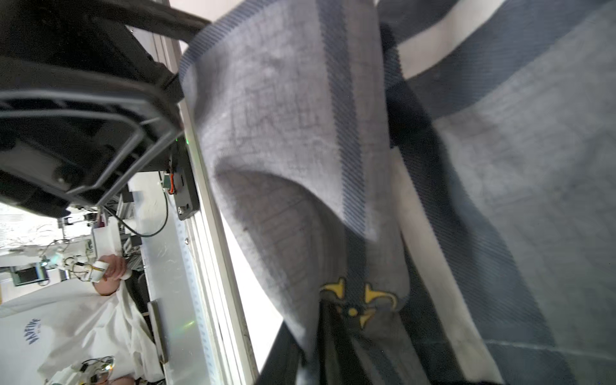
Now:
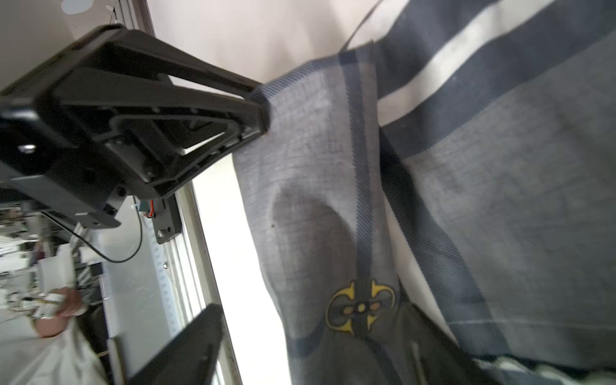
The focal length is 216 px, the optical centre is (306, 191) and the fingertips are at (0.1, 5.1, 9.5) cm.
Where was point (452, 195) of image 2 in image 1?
[506, 170]
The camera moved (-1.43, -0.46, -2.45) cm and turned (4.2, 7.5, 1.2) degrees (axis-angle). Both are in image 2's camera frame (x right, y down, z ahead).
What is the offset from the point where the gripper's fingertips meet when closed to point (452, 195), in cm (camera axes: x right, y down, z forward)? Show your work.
Same point in image 1: (506, 170)
Lens distortion: small
Corrected for the turn = (506, 170) rotated by (-4.2, -7.5, -1.2) degrees = (458, 184)
Disparity in y = 184 - 195 = -11 px
Pixels from centre = 184 - 191 = -7 px
Depth = (focal length · move down - pixels from centre · move ahead) / disparity = (216 · (-0.46) - (-7) · (-2.45)) / (-11) = (-99.36 - 17.15) / (-11) = -116.51 / (-11) = 10.6 cm
Right of the camera = (x - centre x) · depth / focal length = (452 - 306) · 10.6 / 216 = 7.2 cm
Down from the camera = (y - centre y) · depth / focal length = (195 - 191) · 10.6 / 216 = 0.2 cm
From the fingertips = (right, down, depth) - fingertips = (7.2, 0.2, 10.6) - (0.1, 5.1, 9.5) = (7.1, -4.9, 1.1) cm
Between the fingers? no
